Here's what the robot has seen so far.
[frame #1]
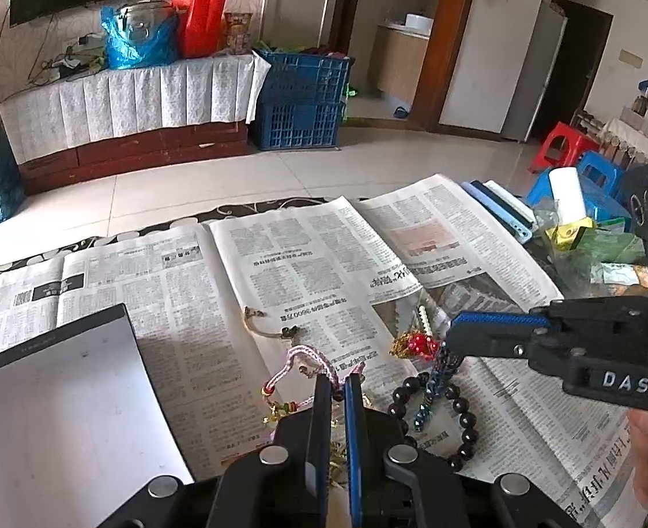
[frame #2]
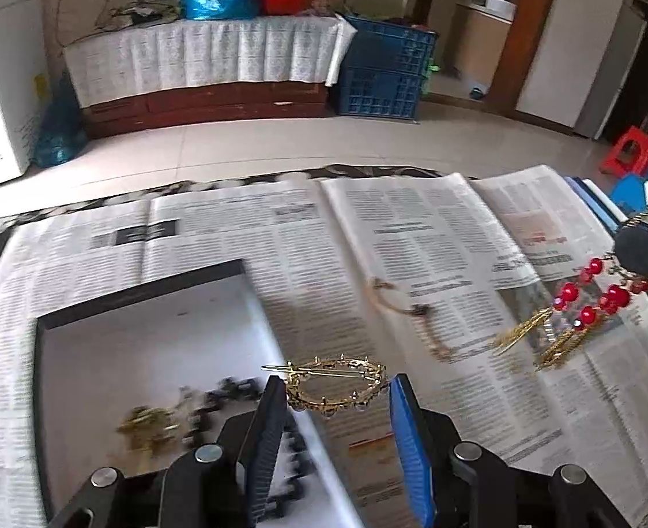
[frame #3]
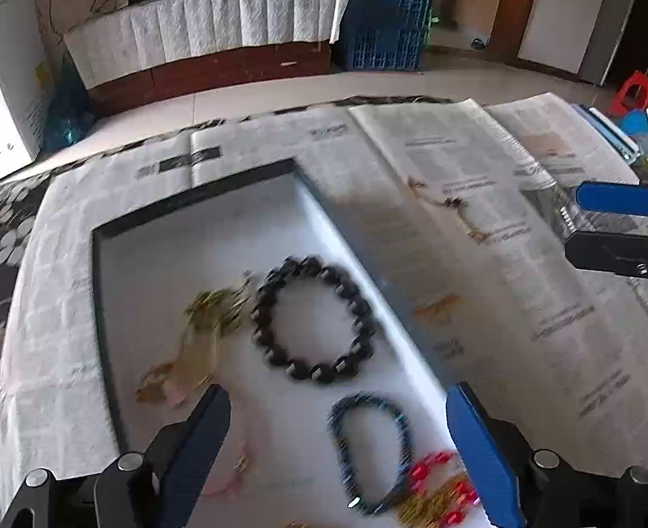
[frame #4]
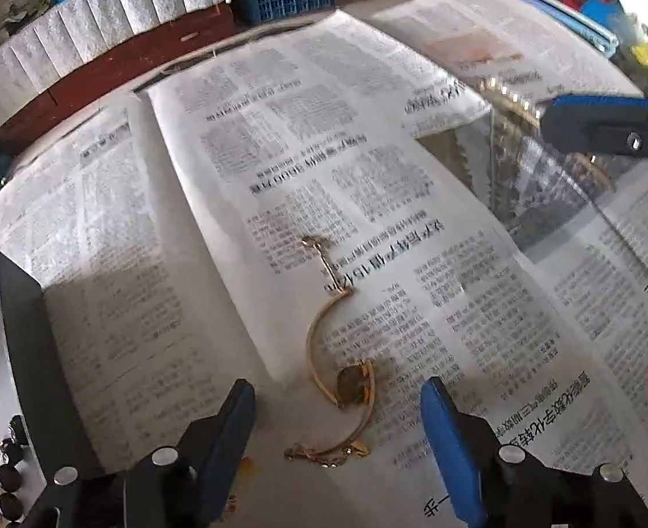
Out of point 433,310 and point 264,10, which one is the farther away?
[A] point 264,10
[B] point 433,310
[A] point 264,10
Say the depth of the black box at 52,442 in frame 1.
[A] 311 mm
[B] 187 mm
[B] 187 mm
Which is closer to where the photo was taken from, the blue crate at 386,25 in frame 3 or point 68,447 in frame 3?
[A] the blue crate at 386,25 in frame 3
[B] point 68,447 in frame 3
[B] point 68,447 in frame 3
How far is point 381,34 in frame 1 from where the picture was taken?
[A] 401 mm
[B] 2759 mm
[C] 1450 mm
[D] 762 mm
[B] 2759 mm
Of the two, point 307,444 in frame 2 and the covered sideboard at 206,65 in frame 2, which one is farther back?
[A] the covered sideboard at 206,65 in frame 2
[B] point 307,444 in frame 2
[A] the covered sideboard at 206,65 in frame 2
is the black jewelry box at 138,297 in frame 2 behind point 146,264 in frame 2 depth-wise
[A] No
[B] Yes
[A] No
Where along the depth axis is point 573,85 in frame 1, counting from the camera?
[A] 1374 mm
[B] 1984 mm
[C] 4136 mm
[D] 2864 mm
[D] 2864 mm
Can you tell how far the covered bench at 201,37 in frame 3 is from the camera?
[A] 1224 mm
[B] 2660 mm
[A] 1224 mm
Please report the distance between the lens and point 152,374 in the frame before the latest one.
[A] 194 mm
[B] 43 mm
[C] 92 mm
[A] 194 mm
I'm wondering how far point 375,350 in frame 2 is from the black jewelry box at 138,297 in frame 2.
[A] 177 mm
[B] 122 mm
[A] 177 mm
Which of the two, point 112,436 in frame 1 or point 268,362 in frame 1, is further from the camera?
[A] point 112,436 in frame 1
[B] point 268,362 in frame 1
[B] point 268,362 in frame 1
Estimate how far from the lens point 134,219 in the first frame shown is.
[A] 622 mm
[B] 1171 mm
[B] 1171 mm
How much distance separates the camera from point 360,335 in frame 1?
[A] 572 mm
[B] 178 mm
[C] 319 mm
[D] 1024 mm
[C] 319 mm
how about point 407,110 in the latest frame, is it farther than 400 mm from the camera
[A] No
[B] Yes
[A] No
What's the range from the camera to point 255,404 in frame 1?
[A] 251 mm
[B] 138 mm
[A] 251 mm
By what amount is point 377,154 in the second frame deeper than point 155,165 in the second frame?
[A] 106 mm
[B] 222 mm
[B] 222 mm
